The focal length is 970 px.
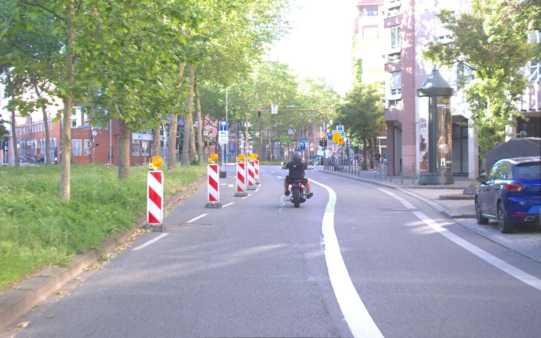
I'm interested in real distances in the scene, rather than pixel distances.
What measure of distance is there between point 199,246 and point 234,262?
2.35 meters

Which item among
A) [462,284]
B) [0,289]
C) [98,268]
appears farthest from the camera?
[98,268]

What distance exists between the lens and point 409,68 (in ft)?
185

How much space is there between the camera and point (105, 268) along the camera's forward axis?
41.5 ft

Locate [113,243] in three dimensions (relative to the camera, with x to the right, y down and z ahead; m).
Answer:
(-2.35, 1.18, 14.66)

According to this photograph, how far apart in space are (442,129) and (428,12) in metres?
13.3

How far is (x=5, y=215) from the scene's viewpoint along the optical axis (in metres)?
12.4

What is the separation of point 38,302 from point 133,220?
8075mm

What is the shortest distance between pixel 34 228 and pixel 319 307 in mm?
4440

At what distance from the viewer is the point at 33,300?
9161 mm

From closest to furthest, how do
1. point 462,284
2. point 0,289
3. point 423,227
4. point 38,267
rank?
point 0,289 → point 38,267 → point 462,284 → point 423,227

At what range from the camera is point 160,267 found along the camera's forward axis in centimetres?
1284

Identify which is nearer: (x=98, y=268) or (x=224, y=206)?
(x=98, y=268)

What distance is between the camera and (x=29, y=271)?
10.3 metres

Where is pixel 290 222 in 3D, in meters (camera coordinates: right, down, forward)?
(0.47, 1.25, 21.31)

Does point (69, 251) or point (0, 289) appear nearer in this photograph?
point (0, 289)

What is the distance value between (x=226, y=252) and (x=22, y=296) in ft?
19.3

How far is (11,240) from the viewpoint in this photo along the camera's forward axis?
1183 centimetres

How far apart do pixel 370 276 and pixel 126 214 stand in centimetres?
609

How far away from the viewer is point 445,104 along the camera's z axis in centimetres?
4328

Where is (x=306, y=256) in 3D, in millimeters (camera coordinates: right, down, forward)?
(563, 1339, 14367)

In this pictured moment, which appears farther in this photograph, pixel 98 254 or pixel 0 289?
pixel 98 254

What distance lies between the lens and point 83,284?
11.1m
